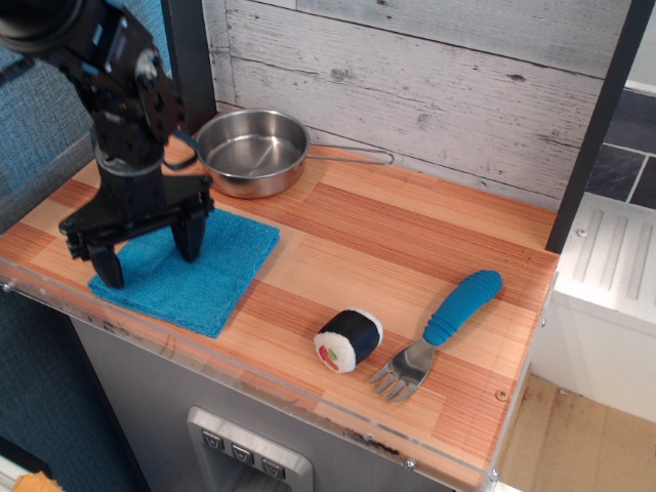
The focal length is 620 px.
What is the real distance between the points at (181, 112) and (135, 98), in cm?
3.0
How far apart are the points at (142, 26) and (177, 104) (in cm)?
6.1
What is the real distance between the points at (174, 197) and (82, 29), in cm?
15.4
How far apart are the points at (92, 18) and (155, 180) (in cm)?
12.5
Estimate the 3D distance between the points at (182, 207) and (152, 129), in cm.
9.6
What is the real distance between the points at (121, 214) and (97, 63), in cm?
13.3
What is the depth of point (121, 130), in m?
0.347
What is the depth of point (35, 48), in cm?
28.4
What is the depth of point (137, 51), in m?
0.309
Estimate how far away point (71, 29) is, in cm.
26.6
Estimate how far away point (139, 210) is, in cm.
39.8
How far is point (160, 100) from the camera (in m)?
0.347
